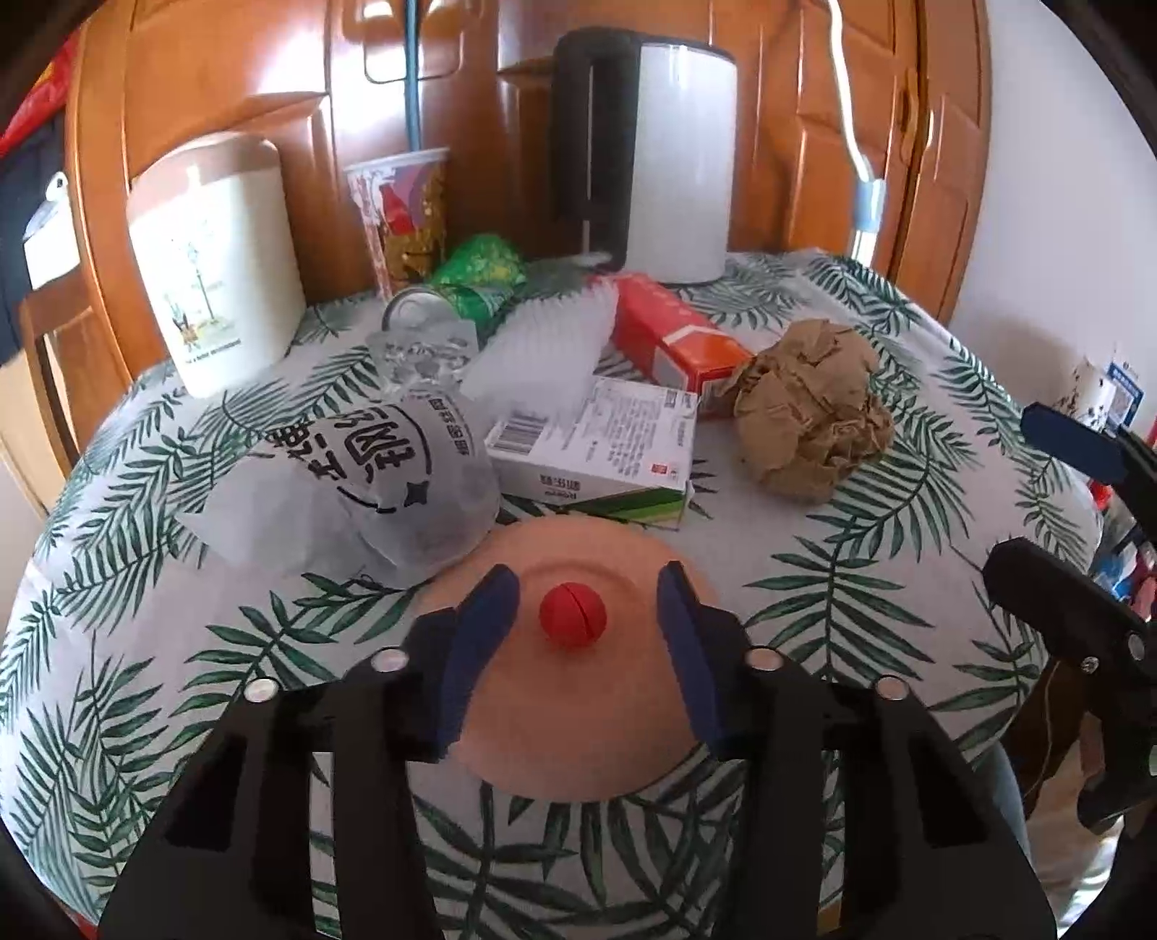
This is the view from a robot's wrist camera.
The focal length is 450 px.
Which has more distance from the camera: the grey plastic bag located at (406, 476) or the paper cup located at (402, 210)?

The paper cup, by depth.

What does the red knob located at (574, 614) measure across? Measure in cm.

It measures about 1.7 cm.

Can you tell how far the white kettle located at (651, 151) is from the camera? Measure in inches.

The white kettle located at (651, 151) sits about 11.0 in away.

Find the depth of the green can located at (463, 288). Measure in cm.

Estimated at 22.7 cm.

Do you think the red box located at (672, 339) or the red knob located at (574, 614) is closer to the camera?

The red knob, I think.

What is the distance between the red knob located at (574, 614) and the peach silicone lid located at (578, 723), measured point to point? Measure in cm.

Close to 2.9 cm.

